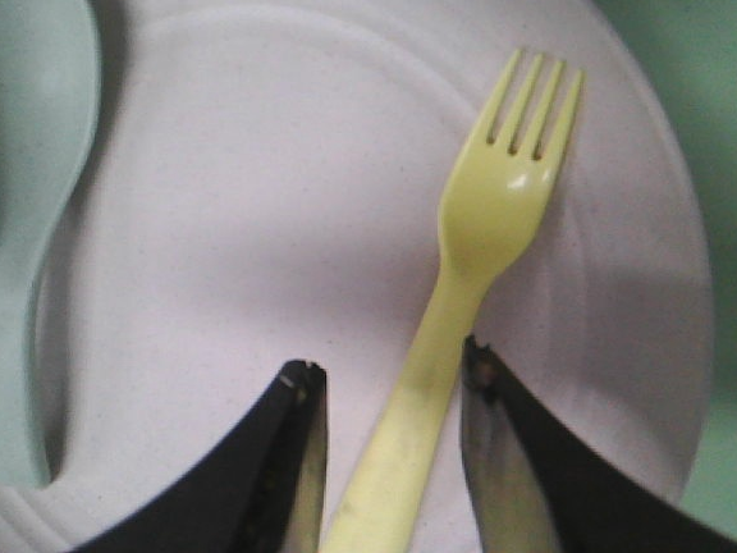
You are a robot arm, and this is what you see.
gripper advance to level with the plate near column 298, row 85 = 7.7 cm
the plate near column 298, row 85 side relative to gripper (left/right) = left
